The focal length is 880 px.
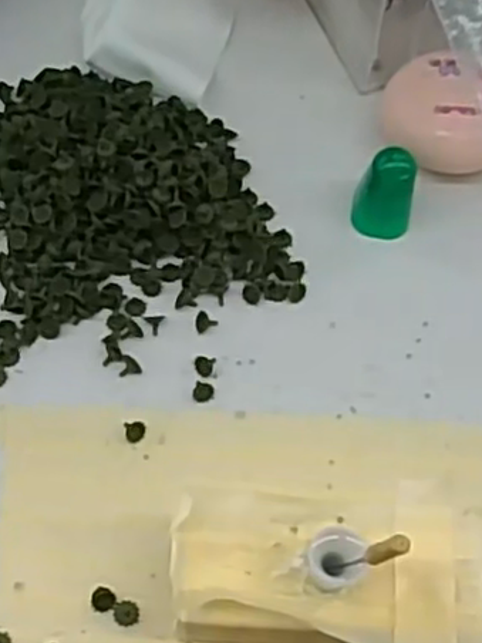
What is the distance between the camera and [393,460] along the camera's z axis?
0.277 metres

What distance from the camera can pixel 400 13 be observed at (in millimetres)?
343

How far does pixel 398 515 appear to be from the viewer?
23.7cm

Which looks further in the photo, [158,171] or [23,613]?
[158,171]

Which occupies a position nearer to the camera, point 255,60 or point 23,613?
point 23,613

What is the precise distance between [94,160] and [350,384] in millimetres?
116

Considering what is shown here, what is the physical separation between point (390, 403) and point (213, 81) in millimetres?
143

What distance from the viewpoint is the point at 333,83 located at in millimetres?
350

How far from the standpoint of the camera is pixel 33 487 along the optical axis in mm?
268

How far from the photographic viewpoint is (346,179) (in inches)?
12.95

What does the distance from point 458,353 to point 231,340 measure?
0.075 metres

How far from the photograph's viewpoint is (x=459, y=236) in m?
0.313

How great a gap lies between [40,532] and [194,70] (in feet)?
0.603

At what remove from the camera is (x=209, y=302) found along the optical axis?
0.982 ft

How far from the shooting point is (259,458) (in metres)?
0.276

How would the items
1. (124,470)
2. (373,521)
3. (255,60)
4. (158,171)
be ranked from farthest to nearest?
1. (255,60)
2. (158,171)
3. (124,470)
4. (373,521)

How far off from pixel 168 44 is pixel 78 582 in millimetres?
204

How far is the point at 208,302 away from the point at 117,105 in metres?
0.081

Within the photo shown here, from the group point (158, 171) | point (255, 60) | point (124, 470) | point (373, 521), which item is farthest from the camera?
point (255, 60)

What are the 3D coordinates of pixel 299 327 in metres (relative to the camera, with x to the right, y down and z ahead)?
(0.019, 0.002, 0.299)

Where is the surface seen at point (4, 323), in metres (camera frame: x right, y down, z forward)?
(-0.079, 0.001, 0.292)

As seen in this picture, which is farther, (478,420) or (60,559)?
(478,420)

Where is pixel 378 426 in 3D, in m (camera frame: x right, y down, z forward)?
(0.044, 0.033, 0.283)
